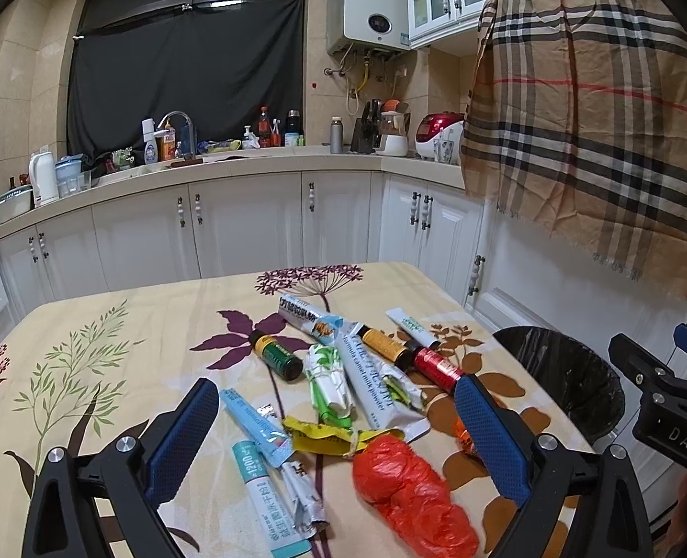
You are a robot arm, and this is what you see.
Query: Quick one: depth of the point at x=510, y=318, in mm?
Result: 659
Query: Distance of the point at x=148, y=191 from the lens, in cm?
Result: 89.0
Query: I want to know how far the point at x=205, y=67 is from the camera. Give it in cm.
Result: 121.1
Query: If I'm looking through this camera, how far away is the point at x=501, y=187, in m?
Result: 0.572
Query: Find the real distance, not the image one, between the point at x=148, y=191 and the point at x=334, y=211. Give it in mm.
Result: 757
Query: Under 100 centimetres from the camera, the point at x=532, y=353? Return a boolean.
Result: True
